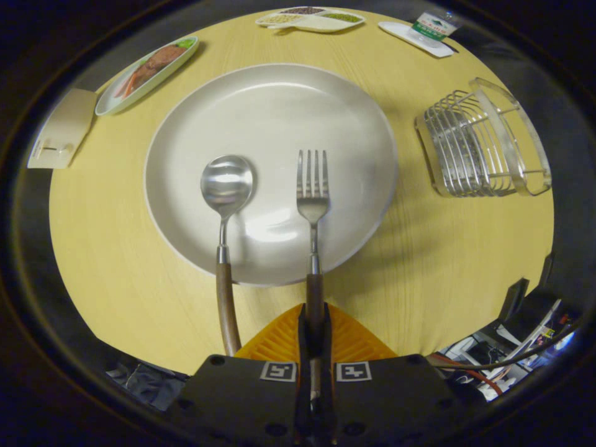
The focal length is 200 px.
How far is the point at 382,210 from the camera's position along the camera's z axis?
0.131 m

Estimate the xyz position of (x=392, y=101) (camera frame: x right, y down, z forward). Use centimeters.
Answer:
(9.5, -15.1, 16.1)

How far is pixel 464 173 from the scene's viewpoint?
4.18 inches

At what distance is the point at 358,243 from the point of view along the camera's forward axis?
134mm

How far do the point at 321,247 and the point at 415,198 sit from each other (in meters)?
0.104

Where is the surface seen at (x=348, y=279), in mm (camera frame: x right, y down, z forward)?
(44, 56, 170)

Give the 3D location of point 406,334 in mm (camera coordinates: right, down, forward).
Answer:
(113, 136, 163)

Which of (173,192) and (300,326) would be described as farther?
(173,192)

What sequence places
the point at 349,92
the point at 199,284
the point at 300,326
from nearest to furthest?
1. the point at 300,326
2. the point at 349,92
3. the point at 199,284

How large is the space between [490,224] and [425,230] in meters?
0.110

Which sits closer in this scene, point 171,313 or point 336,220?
point 336,220

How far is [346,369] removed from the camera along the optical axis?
5.6 cm

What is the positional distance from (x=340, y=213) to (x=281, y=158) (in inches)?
2.72

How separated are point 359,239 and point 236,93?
0.182 m

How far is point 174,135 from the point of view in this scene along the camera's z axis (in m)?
0.144

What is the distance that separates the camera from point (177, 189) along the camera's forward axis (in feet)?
0.506

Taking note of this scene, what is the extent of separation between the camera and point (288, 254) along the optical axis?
153 millimetres

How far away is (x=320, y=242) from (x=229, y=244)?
2.85 inches

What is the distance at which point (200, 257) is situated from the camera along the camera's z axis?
0.473 feet

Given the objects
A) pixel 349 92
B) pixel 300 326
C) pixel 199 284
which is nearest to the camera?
pixel 300 326

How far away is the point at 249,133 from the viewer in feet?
0.505

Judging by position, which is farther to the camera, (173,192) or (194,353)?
(194,353)
